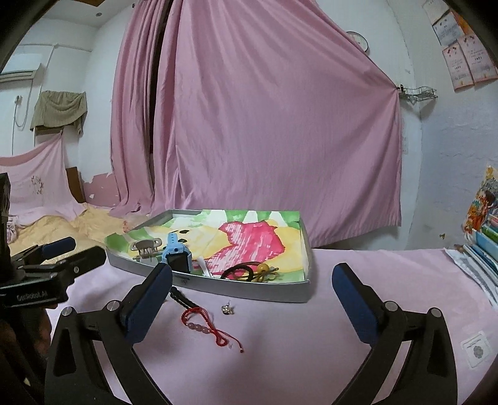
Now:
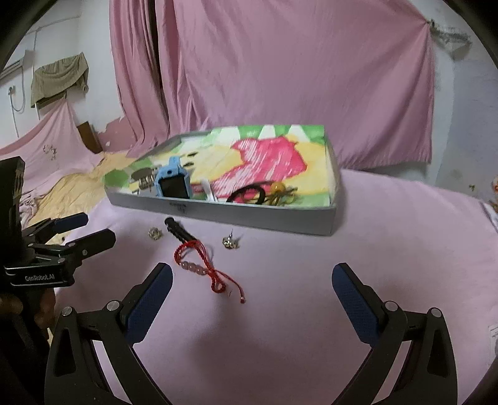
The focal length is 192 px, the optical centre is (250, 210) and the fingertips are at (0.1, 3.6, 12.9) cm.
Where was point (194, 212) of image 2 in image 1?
[196, 285]
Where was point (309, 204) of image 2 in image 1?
[288, 280]
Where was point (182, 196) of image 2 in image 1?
[184, 270]
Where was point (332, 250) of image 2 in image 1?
[309, 312]
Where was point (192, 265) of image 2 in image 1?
[198, 326]
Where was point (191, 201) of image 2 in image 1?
[195, 276]
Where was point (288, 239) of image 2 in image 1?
[273, 306]
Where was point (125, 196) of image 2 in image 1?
[126, 261]
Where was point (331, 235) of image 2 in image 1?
[307, 302]
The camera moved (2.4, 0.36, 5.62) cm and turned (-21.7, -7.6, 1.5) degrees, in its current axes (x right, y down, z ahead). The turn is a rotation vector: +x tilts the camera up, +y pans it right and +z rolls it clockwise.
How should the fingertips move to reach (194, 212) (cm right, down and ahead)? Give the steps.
In image 1: (196, 285)
Lens distortion: too large to triangulate
Estimated depth ≈ 20.6 cm
Right of the camera ≈ -6.2 cm
Down from the camera ≈ 0.3 cm
From the fingertips = (right, down, depth) − fingertips = (-6.2, 0.3, 20.6) − (0.1, 3.6, 12.9) = (-6.3, -3.3, 7.7) cm
Is that point where the fingertips would close? no
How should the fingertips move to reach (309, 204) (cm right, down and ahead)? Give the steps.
In image 1: (288, 280)
Lens distortion: small
Corrected for the turn = (288, 280) rotated by (21.7, 7.6, -1.5) degrees = (313, 204)
Shift in x = 313 − 309 = 4 px, too small to triangulate
Estimated depth ≈ 20.6 cm
Right of the camera ≈ 6.5 cm
Down from the camera ≈ -0.6 cm
From the fingertips = (right, down, depth) − fingertips = (6.5, -0.6, 20.6) − (0.1, 3.6, 12.9) = (6.4, -4.2, 7.7) cm
Is that point where the fingertips would close? no
